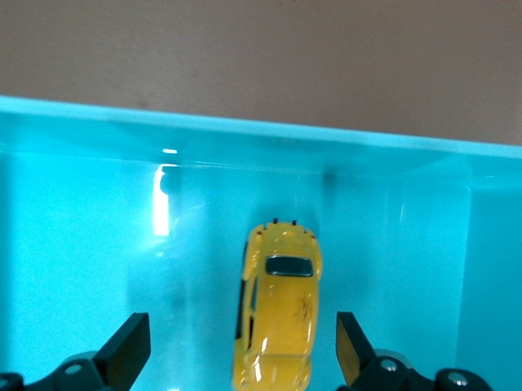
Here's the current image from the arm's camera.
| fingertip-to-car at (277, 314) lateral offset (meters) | right: 0.017 |
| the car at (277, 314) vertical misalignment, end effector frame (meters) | up: 0.007 |
